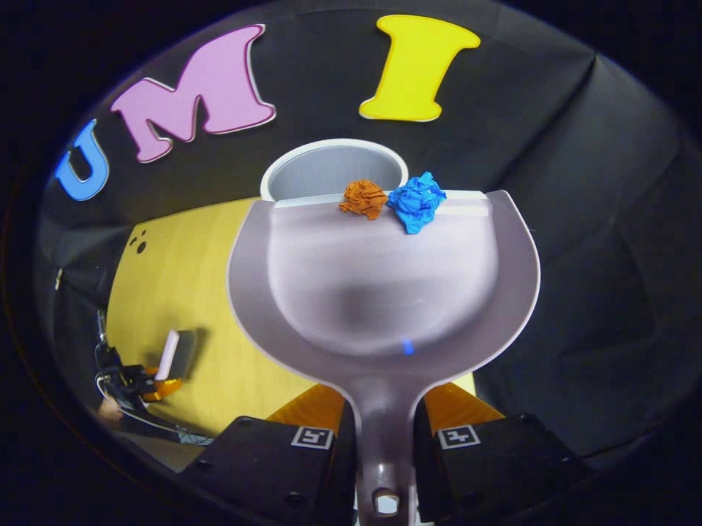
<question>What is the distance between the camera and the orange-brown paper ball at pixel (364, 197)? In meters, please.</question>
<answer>0.177</answer>
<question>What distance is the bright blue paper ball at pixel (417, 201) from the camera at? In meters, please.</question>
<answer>0.166</answer>
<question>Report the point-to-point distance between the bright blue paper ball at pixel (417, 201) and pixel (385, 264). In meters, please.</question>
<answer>0.060</answer>
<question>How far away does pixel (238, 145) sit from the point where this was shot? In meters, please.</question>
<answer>0.363</answer>
